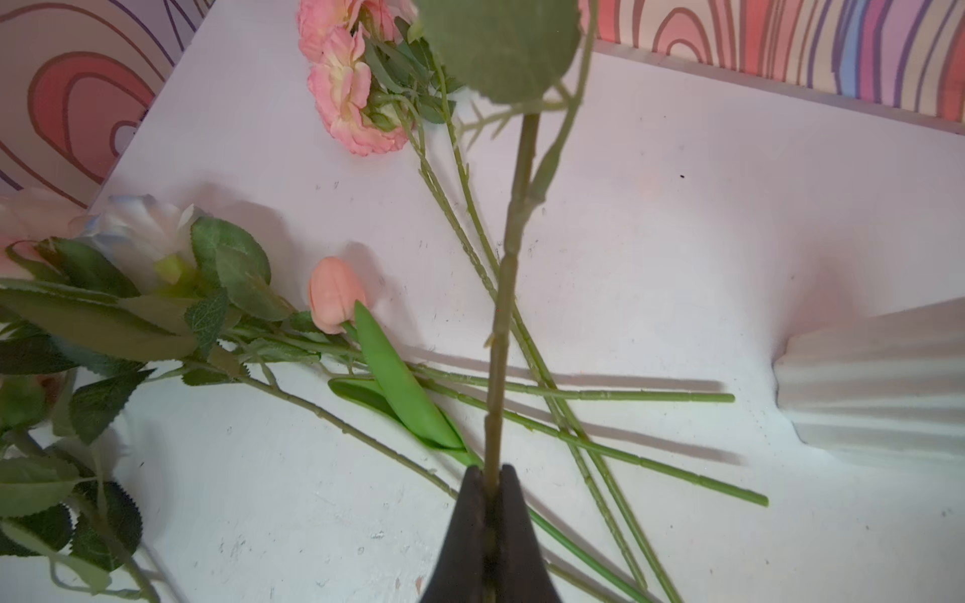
(1) If the white vase and the pink flower at [336, 290] swapped places, would the white vase end up farther left in the picture?
Solution: yes
(2) Does the left side of the frame lie nearer to the white vase than the right side does?
Solution: no
